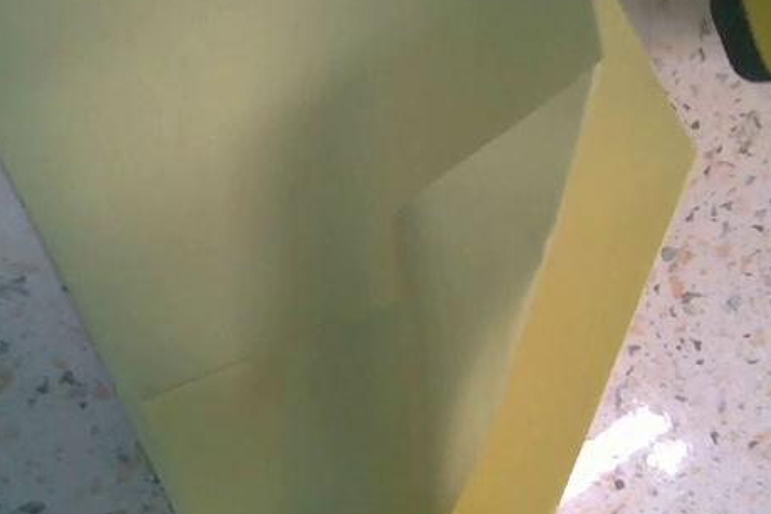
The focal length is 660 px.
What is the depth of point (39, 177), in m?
0.099
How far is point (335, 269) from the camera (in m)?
0.108
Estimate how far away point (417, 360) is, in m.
0.115
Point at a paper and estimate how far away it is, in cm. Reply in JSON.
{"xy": [350, 252], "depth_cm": 10.9}
